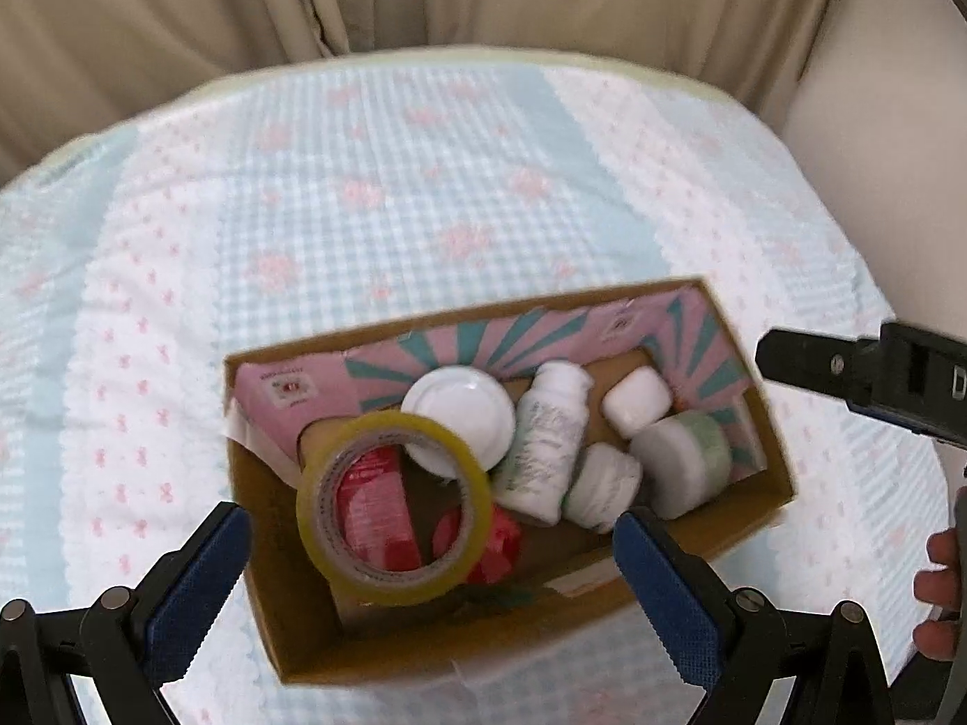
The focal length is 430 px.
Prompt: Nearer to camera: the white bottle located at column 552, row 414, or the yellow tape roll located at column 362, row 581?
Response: The yellow tape roll.

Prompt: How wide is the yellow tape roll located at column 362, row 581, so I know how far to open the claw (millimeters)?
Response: 97 mm.

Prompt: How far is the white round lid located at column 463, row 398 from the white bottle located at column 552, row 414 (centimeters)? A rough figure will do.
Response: 6 cm.

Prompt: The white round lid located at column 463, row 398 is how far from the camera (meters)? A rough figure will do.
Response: 0.27 m.

